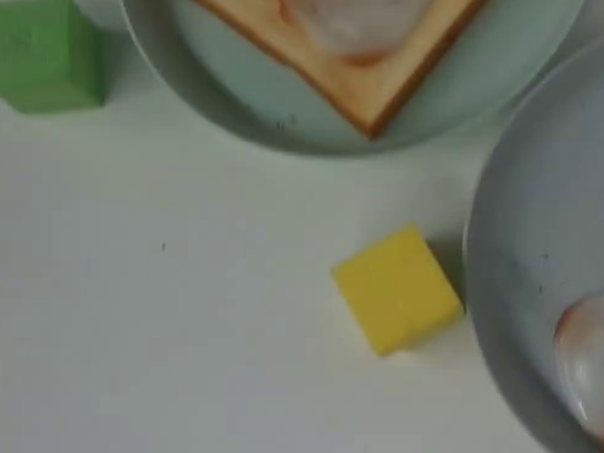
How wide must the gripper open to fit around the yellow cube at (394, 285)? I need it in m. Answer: 0.034
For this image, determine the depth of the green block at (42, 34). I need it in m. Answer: 0.426
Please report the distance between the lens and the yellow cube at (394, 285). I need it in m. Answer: 0.389
